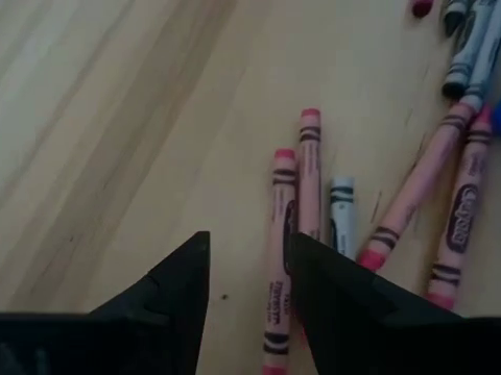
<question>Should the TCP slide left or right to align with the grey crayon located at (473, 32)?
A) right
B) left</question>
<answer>A</answer>
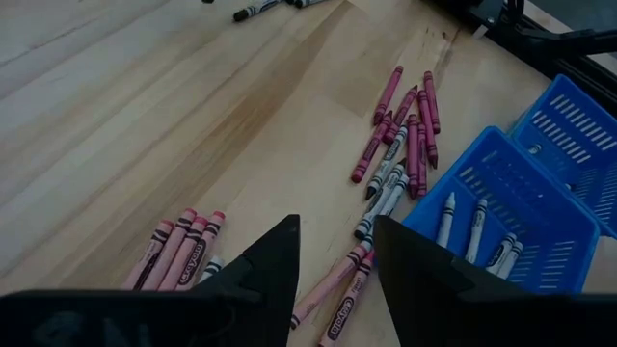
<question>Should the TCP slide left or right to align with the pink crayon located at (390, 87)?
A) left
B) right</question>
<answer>B</answer>
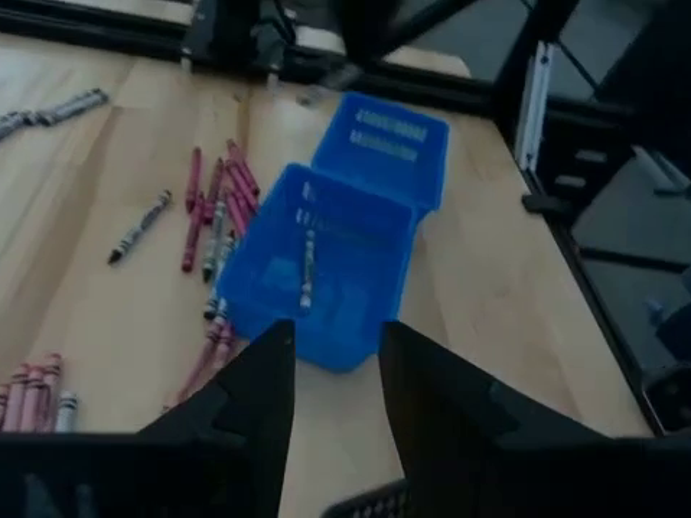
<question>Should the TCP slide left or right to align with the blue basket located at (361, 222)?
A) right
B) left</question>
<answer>A</answer>
